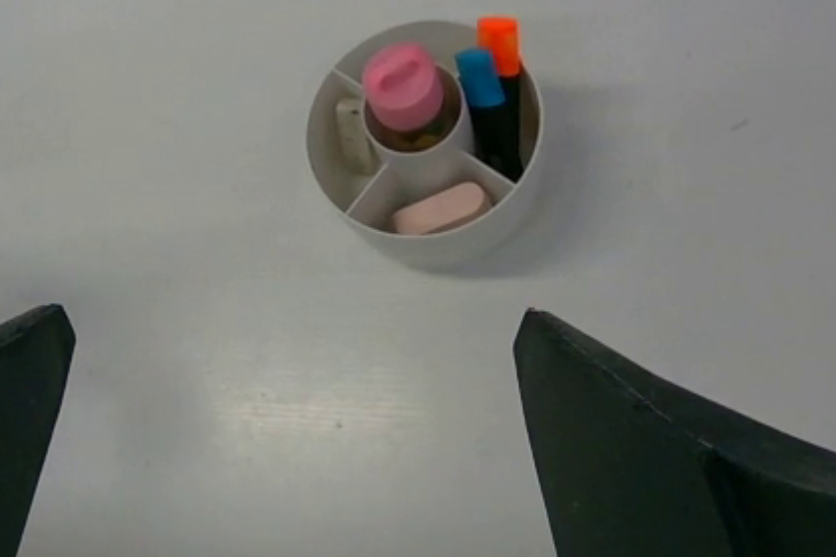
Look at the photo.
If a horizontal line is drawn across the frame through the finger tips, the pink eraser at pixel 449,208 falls above it.
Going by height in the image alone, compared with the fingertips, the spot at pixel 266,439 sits lower.
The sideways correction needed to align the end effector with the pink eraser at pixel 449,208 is 8.6 centimeters right.
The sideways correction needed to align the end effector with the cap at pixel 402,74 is 4.9 centimeters right.
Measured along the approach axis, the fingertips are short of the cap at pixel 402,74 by 25.9 centimeters.
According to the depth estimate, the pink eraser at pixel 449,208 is 48.9 centimeters from the camera.
